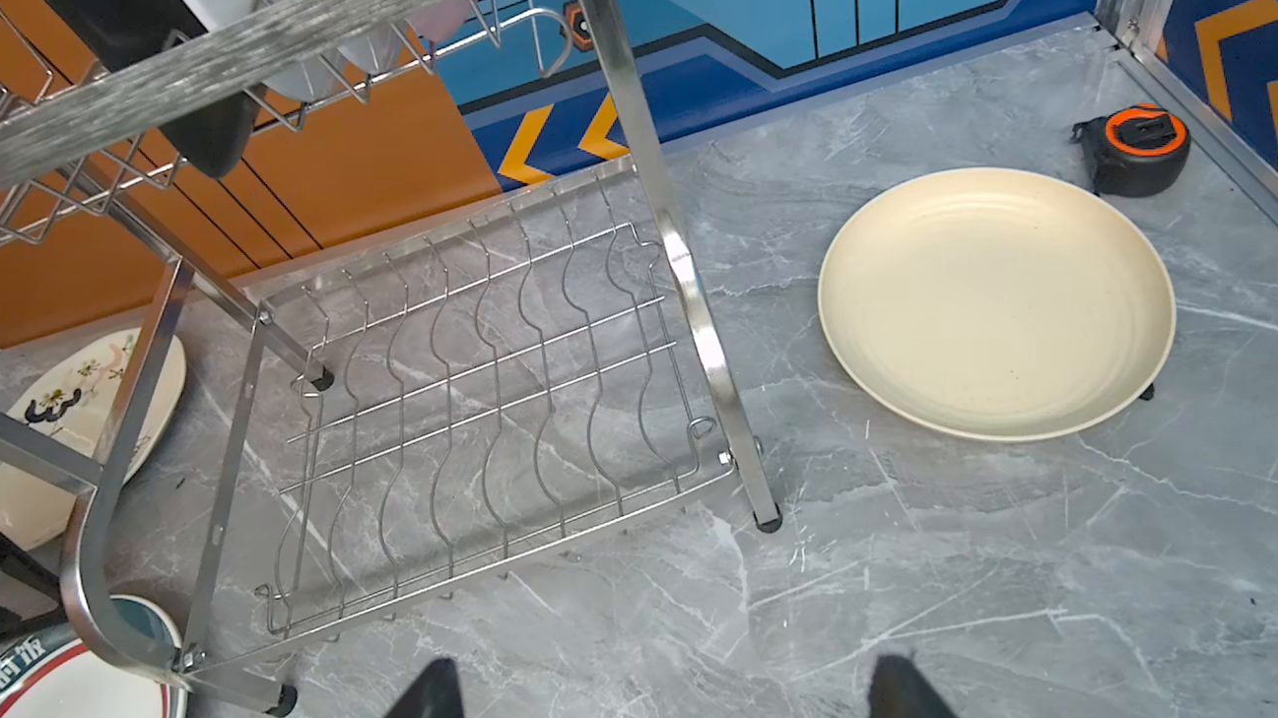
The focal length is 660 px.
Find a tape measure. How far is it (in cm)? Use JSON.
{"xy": [1138, 139], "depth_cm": 43.8}
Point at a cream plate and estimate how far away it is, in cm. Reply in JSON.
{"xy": [15, 504], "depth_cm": 54.3}
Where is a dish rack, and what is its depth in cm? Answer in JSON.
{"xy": [488, 393], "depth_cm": 49.7}
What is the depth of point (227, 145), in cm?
20.1
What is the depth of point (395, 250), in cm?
62.2
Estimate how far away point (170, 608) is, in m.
0.461
